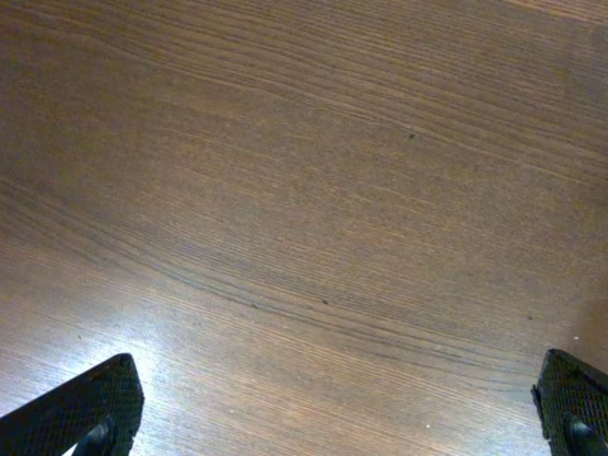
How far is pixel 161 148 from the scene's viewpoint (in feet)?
1.114

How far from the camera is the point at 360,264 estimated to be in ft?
1.030

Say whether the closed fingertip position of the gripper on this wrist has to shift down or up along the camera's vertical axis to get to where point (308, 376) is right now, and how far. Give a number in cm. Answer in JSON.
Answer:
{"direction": "down", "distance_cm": 8.6}

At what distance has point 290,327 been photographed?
1.086 feet

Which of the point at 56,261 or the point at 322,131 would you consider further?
the point at 56,261

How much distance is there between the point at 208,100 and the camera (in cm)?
32.7

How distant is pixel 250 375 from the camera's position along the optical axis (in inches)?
13.50

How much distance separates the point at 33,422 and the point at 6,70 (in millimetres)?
390

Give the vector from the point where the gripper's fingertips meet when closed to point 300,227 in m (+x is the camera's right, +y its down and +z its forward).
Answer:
(-0.010, -0.034, 0.226)

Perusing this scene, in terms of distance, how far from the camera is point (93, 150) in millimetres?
352

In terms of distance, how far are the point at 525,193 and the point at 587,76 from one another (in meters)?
0.090

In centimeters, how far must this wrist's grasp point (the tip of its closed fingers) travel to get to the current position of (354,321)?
23.0

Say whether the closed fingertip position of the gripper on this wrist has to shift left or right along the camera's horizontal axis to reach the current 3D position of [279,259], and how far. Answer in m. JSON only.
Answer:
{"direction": "left", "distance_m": 0.027}

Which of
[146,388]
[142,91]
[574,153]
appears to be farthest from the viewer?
[146,388]

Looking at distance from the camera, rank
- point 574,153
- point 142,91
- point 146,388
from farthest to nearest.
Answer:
point 146,388
point 142,91
point 574,153

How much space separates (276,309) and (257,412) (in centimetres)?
9.0

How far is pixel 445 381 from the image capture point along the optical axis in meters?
0.309

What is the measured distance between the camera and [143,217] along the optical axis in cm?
34.8

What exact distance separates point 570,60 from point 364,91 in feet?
0.477

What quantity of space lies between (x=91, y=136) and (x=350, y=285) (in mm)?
242

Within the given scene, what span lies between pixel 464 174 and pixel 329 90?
0.384ft

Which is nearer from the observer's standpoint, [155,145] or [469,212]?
[469,212]

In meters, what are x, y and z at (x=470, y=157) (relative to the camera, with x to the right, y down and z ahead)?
(0.121, -0.051, 0.289)

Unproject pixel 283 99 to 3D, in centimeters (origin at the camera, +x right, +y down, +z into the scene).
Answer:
(-1.5, -9.7, 31.4)

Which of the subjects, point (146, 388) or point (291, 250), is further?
point (146, 388)

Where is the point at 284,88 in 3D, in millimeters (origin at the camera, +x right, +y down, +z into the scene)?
(-14, -106, 313)

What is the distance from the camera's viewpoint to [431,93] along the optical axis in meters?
0.291
